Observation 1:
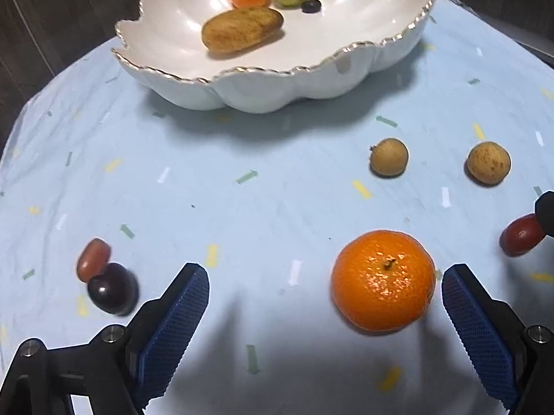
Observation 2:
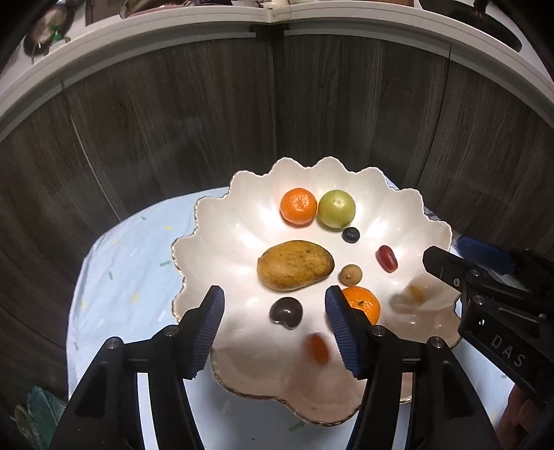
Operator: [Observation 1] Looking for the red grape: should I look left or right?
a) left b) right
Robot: a) left
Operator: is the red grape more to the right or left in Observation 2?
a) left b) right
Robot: b) right
